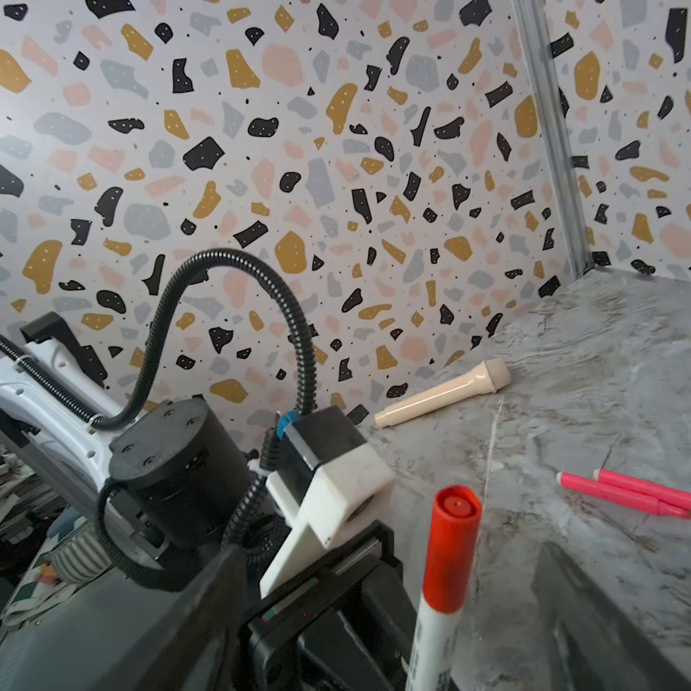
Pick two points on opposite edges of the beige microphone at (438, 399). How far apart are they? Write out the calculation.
Physical size ≈ 22.8 cm
Edge pixels: (380, 427), (506, 368)
Size in pixels = √((506 − 380)² + (427 − 368)²) = 139 px
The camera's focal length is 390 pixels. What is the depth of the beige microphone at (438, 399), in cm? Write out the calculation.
Depth = focal length × physical size / size in pixels = 390 × 22.8 / 139 = 64.0 cm
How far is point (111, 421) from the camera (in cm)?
30.1
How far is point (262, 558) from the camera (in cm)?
21.0
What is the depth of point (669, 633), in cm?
30.5
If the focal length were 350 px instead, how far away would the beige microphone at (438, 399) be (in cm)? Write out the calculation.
Depth = focal length × physical size / size in pixels = 350 × 22.8 / 139 = 57.4 cm
